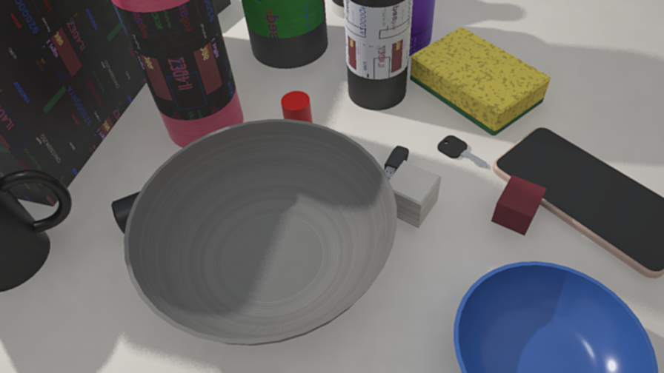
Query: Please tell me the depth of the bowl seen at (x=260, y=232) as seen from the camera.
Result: roughly 43.3 centimetres
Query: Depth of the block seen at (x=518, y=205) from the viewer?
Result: roughly 40.8 centimetres
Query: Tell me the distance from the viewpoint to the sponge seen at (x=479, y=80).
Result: roughly 49.5 centimetres
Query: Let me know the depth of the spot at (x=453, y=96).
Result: roughly 50.6 centimetres
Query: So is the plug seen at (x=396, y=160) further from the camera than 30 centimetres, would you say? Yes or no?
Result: yes
